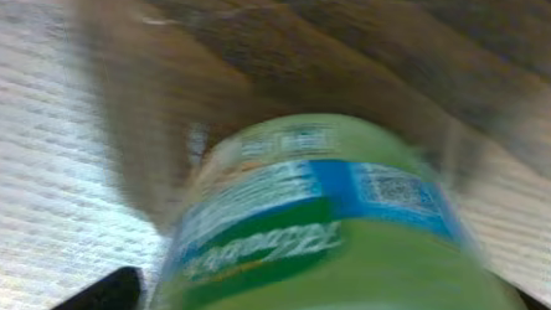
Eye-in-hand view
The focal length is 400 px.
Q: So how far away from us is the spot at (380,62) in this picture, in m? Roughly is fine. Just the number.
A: 0.09
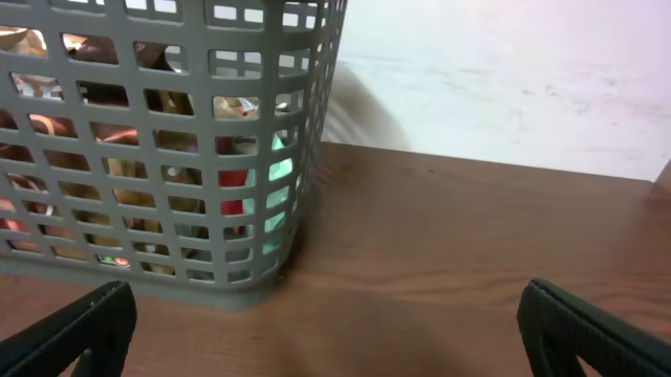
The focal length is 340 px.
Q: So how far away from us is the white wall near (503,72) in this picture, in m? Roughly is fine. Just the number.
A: 0.55
